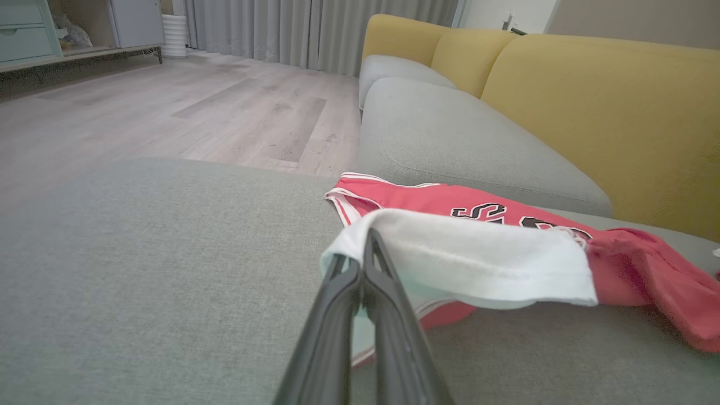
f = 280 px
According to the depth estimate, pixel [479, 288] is 113 mm from the camera.
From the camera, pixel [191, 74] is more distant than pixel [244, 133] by 755 mm.
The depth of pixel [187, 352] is 156 mm.
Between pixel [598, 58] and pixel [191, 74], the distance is 2510 mm.
